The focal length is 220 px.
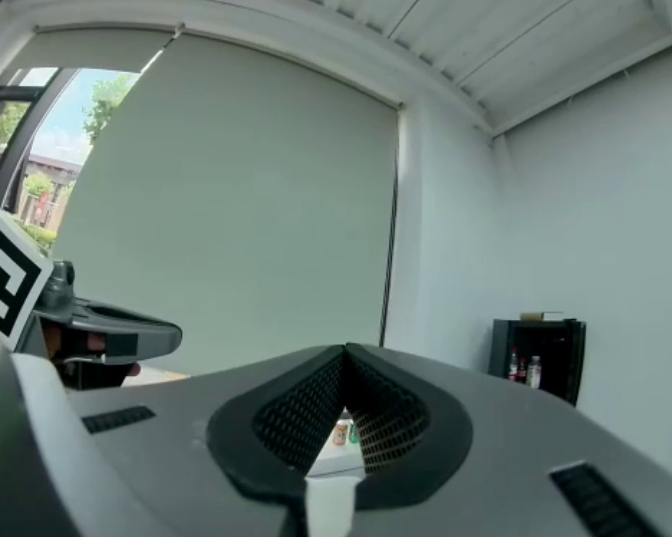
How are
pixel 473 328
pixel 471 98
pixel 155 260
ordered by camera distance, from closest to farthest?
pixel 155 260
pixel 473 328
pixel 471 98

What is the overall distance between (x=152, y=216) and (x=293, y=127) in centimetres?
87.2

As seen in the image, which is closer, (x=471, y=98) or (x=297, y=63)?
(x=297, y=63)

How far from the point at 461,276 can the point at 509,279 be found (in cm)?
67.4

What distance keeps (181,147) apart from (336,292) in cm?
107.7

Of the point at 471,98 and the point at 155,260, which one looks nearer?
the point at 155,260

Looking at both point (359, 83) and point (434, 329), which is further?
point (359, 83)

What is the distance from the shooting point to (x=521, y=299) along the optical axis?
1.355m

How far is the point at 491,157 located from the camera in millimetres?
1582

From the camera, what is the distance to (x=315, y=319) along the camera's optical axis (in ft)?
3.470

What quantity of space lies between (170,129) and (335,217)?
3.266 ft

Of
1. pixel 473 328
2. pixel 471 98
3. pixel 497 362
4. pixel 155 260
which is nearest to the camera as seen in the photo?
pixel 155 260

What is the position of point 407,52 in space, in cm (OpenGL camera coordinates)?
(53.5, 163.0, -112.0)

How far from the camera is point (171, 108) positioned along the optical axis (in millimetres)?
807

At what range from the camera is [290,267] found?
1.031 meters

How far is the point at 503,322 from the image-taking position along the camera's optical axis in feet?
3.395

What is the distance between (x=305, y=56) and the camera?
107.0cm

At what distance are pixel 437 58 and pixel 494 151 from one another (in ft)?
3.401

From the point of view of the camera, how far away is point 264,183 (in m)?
1.002

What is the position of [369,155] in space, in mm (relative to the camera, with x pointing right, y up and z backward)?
(217, 727, -1271)

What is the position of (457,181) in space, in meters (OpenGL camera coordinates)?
(0.840, 0.584, -1.289)

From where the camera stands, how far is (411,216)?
1187 millimetres

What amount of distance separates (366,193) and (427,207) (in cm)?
36.7
